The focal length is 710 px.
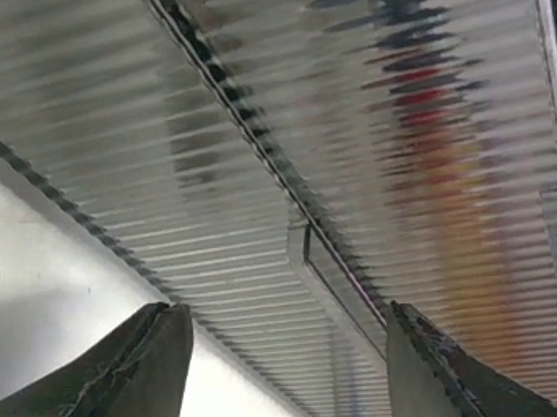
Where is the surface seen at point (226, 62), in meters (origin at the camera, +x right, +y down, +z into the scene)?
(-0.008, -0.022, 0.109)

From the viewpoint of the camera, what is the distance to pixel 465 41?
10.1 cm

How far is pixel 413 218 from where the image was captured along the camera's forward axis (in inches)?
5.42

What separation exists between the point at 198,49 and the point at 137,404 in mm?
54

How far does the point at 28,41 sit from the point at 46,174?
3.8 centimetres

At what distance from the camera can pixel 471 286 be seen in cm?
15.6

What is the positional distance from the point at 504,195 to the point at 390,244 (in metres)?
0.03

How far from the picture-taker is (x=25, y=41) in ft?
0.36

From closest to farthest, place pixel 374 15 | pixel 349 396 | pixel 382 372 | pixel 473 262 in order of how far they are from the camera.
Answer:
pixel 374 15
pixel 473 262
pixel 382 372
pixel 349 396

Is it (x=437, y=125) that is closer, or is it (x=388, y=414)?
(x=437, y=125)

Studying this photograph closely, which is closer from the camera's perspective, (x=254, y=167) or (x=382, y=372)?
(x=254, y=167)

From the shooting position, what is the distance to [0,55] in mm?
114

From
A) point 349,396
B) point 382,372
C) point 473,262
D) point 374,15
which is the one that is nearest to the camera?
point 374,15

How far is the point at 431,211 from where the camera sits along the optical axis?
0.14 meters

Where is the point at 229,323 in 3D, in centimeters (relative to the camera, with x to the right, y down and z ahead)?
(-1.3, 3.2, 19.6)

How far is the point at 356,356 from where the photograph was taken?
8.04 inches

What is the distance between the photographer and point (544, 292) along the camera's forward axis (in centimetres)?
15.4

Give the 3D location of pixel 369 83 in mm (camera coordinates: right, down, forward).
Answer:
(14, -19, 110)

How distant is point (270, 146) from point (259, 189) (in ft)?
0.04

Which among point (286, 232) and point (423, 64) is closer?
point (423, 64)

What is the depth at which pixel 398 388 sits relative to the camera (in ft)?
0.42

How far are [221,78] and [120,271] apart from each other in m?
0.08

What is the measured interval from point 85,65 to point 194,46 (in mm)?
19
